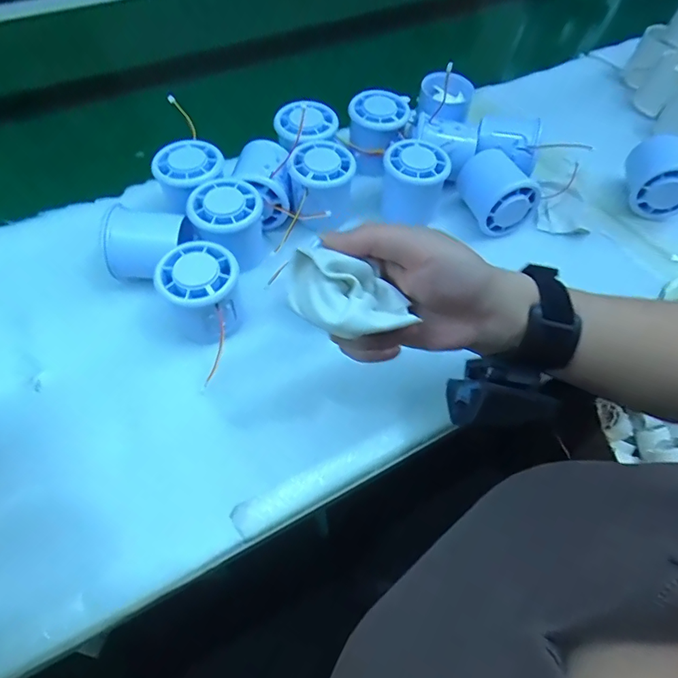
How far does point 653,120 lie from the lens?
21.60 inches

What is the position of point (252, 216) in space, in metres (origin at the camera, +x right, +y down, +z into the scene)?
(-0.067, -0.095, 0.362)

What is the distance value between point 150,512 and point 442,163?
0.35m

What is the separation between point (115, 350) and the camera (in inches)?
13.71

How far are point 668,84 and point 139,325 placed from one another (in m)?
0.61

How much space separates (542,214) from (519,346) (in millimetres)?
230

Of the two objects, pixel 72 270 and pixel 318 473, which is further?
pixel 72 270

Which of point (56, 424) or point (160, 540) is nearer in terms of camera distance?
point (160, 540)

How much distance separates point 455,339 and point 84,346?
0.27 meters

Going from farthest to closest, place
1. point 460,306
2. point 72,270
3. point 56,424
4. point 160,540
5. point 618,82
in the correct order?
point 618,82
point 72,270
point 56,424
point 160,540
point 460,306

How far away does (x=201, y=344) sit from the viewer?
0.34m

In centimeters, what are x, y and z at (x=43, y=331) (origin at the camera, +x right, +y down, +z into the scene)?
(-22.6, -0.6, 36.1)

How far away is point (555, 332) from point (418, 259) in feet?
0.31

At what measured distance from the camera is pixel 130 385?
336mm

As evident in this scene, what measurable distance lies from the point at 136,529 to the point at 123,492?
0.085 ft

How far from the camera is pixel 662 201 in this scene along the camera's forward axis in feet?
1.44

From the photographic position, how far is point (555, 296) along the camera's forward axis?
0.27 meters

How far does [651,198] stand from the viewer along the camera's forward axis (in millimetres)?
439

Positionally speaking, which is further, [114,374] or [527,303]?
[114,374]

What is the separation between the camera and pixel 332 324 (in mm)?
219

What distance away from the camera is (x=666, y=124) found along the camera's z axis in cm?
54.0

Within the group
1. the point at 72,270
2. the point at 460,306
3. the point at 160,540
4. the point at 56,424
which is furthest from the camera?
the point at 72,270

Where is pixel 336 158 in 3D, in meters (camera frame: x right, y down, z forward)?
(-0.002, -0.150, 0.391)
